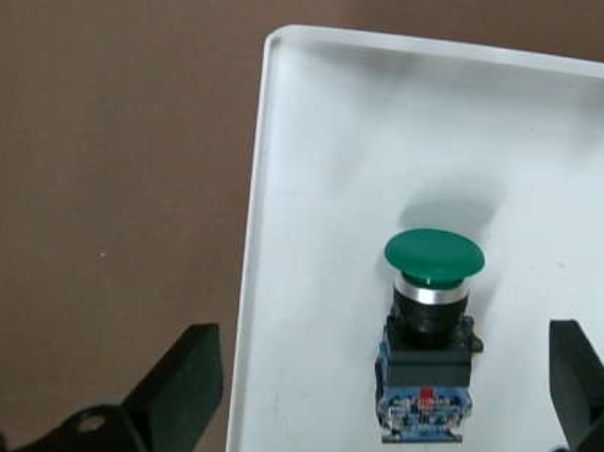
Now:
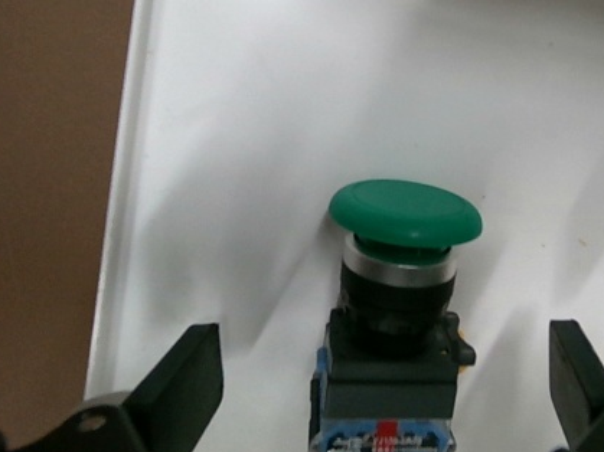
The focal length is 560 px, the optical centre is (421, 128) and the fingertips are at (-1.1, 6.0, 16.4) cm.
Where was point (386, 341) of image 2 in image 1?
[424, 337]
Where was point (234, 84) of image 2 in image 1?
[320, 171]
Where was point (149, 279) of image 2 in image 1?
[270, 298]
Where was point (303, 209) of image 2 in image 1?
[368, 250]
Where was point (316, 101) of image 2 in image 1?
[374, 179]
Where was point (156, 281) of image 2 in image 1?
[274, 299]
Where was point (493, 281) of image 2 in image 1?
[498, 293]
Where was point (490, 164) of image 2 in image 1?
[494, 214]
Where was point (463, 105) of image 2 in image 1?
[473, 176]
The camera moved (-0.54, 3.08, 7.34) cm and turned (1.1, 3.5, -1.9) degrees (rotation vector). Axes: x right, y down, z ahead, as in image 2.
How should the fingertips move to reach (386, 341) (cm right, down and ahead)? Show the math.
Same point in image 1: (424, 337)
Lens distortion: small
With the camera's turn undone = (424, 337) rotated by (-1.1, -3.5, 1.9) degrees = (382, 349)
Parallax in y = 349 - 341 = 8 px, too small to triangulate
Estimated depth ≈ 13.6 cm
Right of the camera = (x - centre x) × depth / focal length = (386 - 421) × 13.6 / 560 = -0.8 cm
Down from the camera = (y - centre y) × depth / focal length = (341 - 128) × 13.6 / 560 = 5.2 cm
From the fingertips = (right, down, depth) - fingertips = (-0.8, 5.2, 13.6) - (-1.1, 6.0, 16.4) = (0.3, -0.8, -2.8) cm
Between the fingers? maybe
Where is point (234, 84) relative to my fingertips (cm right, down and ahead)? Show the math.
Same point in image 1: (320, 171)
Lens distortion: small
With the camera's turn undone = (320, 171) rotated by (-1.1, -3.5, 1.9) degrees = (282, 178)
Parallax in y = 178 - 84 = 94 px
Pixels from centre = 178 - 128 = 50 px
Depth = (focal length × move down - pixels from centre × move ahead) / parallax = (560 × 3.08 - 50 × 7.34) / 94 = (1724.8 - 367) / 94 = 1357.8 / 94 = 14.4 cm
Right of the camera = (x - centre x) × depth / focal length = (234 - 421) × 14.4 / 560 = -4.8 cm
Down from the camera = (y - centre y) × depth / focal length = (84 - 128) × 14.4 / 560 = -1.1 cm
From the fingertips = (right, down, depth) - fingertips = (-4.8, -1.1, 14.4) - (-1.1, 6.0, 16.4) = (-3.7, -7.1, -2.0) cm
Between the fingers? no
